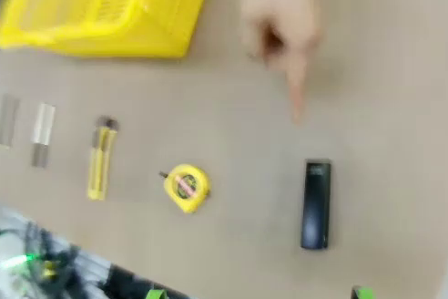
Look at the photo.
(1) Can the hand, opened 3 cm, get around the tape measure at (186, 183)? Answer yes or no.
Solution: No.
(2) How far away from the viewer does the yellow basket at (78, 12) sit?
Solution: About 53.3 cm.
